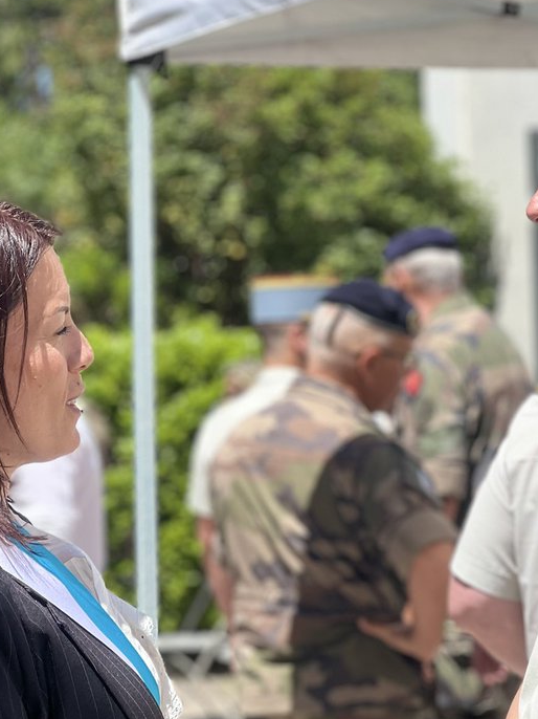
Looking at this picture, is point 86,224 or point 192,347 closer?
point 192,347

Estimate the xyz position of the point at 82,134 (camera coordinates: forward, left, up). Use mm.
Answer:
(14874, 1744, 2096)

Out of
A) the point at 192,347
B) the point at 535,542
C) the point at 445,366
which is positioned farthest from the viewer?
the point at 192,347

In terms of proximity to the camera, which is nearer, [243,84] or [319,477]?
[319,477]

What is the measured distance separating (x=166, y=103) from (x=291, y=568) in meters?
11.5

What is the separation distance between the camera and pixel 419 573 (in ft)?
11.8

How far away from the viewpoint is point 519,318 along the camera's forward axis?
1263 cm

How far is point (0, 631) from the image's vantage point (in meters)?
1.56

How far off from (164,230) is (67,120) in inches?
56.4

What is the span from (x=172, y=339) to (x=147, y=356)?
6508 millimetres

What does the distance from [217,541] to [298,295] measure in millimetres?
830

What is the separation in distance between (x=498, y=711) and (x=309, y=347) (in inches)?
64.1

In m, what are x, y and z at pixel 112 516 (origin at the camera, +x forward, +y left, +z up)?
(9.59, 0.96, -0.96)

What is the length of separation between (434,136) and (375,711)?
11.7m

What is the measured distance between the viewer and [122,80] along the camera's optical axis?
18.3 meters

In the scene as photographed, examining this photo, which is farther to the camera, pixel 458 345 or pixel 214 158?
pixel 214 158

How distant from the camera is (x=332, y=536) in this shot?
3718mm

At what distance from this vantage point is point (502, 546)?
2.96 metres

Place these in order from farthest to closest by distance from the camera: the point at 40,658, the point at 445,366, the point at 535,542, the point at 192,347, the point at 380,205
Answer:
the point at 380,205 → the point at 192,347 → the point at 445,366 → the point at 535,542 → the point at 40,658

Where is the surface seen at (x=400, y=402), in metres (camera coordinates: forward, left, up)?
(5.53, -0.47, -0.15)

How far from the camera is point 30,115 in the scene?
2655 cm

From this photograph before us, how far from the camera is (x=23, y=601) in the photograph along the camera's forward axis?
1.62m

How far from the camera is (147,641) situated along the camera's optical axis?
196 centimetres
